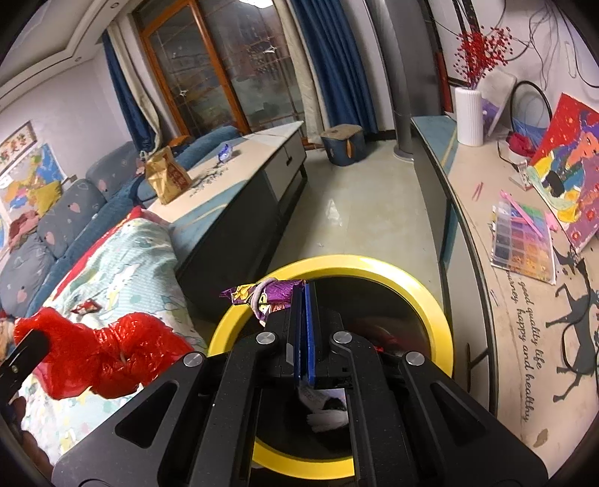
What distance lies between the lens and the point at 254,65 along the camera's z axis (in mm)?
1769

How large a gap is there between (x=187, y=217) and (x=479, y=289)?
2.868ft

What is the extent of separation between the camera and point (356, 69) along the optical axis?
1.353 metres

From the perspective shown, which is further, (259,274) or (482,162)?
(259,274)

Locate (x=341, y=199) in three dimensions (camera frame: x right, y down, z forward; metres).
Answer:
(0.242, -0.227, 1.309)

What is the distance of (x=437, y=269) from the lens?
769 millimetres

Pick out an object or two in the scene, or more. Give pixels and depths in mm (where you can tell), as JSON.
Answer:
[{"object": "TV bench", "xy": [524, 318]}, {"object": "blue wrapper", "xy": [225, 152], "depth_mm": 1144}, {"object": "purple snack wrapper", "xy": [266, 294], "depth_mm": 137}, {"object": "coffee table", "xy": [258, 150], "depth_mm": 1121}, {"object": "gold bag", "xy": [169, 180], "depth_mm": 947}]

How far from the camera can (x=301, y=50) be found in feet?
4.329

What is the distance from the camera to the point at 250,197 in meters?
0.899

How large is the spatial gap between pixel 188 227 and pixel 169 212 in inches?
10.54

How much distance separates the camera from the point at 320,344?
0.074 meters

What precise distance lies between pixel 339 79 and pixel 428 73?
0.664m

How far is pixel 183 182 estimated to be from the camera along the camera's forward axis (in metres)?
1.017

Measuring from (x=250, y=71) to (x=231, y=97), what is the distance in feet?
1.113

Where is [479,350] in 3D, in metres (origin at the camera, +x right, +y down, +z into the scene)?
(0.302, 0.187, 0.265)

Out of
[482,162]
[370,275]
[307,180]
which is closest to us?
[370,275]

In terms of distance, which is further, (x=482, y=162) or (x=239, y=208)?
(x=239, y=208)

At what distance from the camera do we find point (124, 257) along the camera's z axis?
0.362 metres
